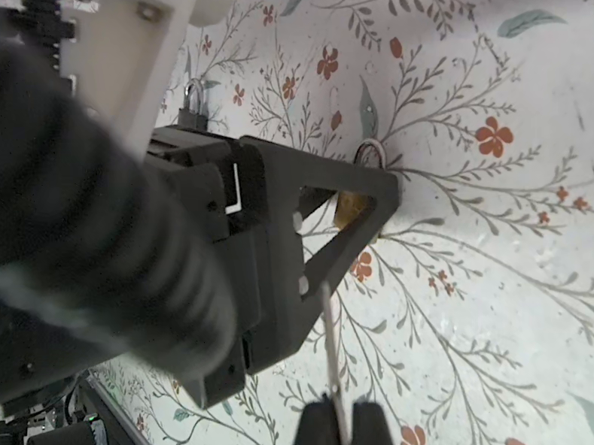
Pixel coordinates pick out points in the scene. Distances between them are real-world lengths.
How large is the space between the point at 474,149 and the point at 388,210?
42 mm

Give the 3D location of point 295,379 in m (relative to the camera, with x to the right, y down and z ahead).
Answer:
(0.001, 0.077, 0.286)

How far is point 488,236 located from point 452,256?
1.9 cm

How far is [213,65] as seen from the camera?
0.355 m

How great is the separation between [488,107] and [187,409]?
1.034 ft

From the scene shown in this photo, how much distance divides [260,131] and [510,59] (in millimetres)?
170

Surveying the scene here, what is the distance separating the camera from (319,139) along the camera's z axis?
0.260 m

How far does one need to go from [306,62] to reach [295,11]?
0.031 meters

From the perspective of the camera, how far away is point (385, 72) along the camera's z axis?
0.714 ft

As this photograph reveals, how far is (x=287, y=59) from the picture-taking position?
28.1 cm

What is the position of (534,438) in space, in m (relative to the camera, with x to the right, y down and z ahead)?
(0.080, 0.066, 0.173)

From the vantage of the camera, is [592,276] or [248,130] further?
[248,130]

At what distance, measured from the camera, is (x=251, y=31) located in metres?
0.310

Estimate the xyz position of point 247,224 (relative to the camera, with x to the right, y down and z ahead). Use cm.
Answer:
(-1.4, -0.1, 15.3)

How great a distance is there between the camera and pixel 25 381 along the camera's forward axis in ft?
0.468

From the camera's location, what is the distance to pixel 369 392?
239 mm

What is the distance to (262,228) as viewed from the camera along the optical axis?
15.3 centimetres

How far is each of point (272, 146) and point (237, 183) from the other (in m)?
0.017

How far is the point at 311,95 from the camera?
26.4 centimetres

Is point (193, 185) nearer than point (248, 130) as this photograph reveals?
Yes
